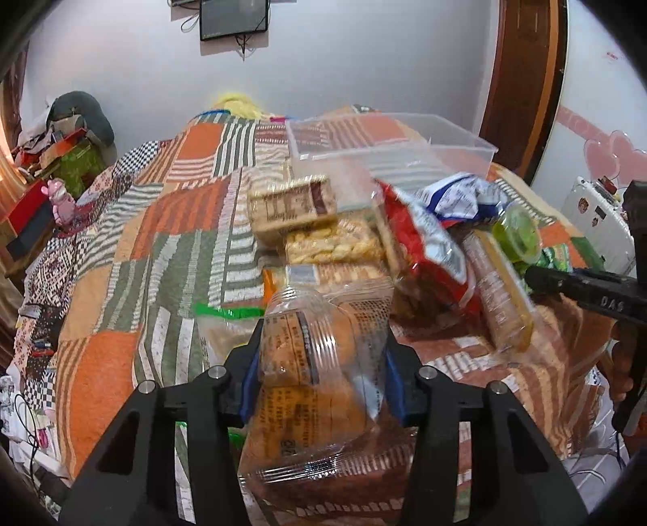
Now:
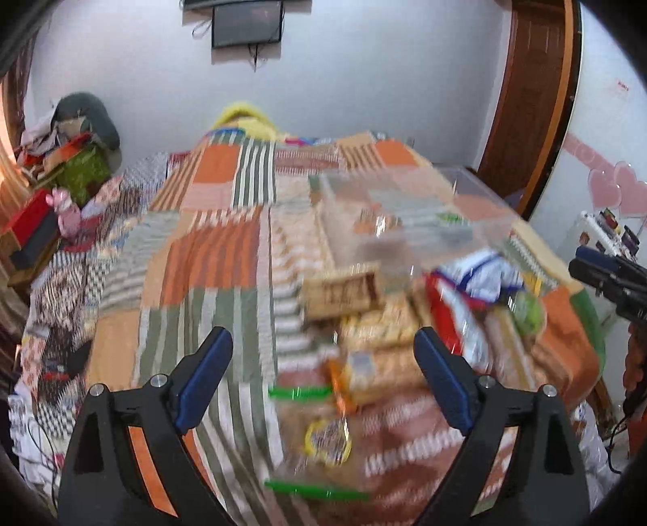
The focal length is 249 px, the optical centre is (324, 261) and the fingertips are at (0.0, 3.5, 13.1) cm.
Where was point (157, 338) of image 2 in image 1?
[123, 287]
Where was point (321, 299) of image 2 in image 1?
[263, 213]
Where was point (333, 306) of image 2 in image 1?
[276, 220]
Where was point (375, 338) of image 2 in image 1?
[321, 251]
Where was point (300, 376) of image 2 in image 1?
[244, 304]
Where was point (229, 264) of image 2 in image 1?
[195, 212]
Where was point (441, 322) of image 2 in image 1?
[397, 224]
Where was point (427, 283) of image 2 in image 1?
[384, 194]
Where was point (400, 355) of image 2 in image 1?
[350, 270]
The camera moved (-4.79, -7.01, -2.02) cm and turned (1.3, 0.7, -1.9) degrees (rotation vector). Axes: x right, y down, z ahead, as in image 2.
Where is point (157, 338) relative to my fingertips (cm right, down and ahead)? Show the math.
In image 1: (123, 287)
Lens distortion: too large to triangulate
Estimated depth ≈ 25.9 cm
Right of the camera ≈ -21.9 cm
Down from the camera ≈ 10.1 cm
From the fingertips = (right, down, depth) − fingertips = (-21.9, 10.1, 25.9) − (0.0, 3.5, 13.1) = (-21.9, 6.6, 12.8) cm
Would closing now pinch that exact spot? no
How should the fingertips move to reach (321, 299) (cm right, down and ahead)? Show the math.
In image 1: (263, 213)
Lens distortion: small
Without the rotation = (263, 213) rotated by (-1.3, -0.7, 1.9) degrees = (262, 217)
Disparity in y = 217 − 299 = -82 px
Pixels from centre = 217 − 261 = -44 px
Depth = (focal length × move down − pixels from centre × move ahead) / disparity = (249 × (-7.01) − (-44) × (-2.02)) / (-82) = (-1745.49 − 88.88) / (-82) = -1834.37 / (-82) = 22.4 cm
Right of the camera = (x − centre x) × depth / focal length = (321 − 324) × 22.4 / 249 = -0.3 cm
Down from the camera = (y − centre y) × depth / focal length = (299 − 261) × 22.4 / 249 = 3.4 cm
From the fingertips = (right, down, depth) − fingertips = (-0.3, 3.4, 22.4) − (0.0, 3.5, 13.1) = (-0.3, -0.1, 9.3) cm
Would closing now pinch that exact spot? no
